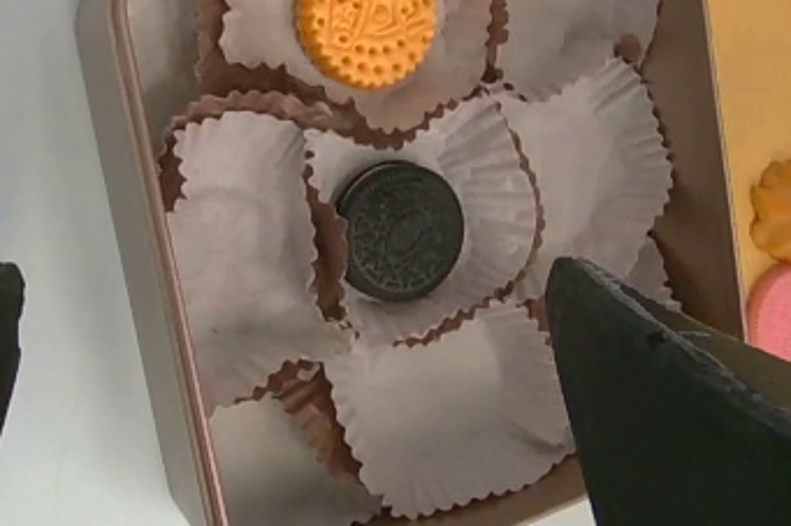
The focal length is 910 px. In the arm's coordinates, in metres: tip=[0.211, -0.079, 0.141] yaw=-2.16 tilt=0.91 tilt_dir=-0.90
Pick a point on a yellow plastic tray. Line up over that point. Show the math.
Yellow plastic tray: at (778, 56)
Going straight down, the gripper lands at: (167, 238)
Error right in the picture ≈ 0.265 m
Error up in the picture ≈ 0.057 m
Picture right, in the arm's axes = (cos(yaw), sin(yaw)) = (cos(-2.16), sin(-2.16)) = (-0.556, -0.831)
Picture up, in the arm's axes = (-sin(yaw), cos(yaw)) = (0.831, -0.556)
Move = error right · picture right + error up · picture up = 0.265 · (-0.556, -0.831) + 0.057 · (0.831, -0.556) = (-0.100, -0.252) m
Target = tip + move = (0.211, -0.079) + (-0.100, -0.252) = (0.111, -0.331) m
Distance to move = √((-0.100)² + (-0.252)²) = 0.271 m
Already lined up (within 0.02 m)? 0.271 ≥ 0.02, so no
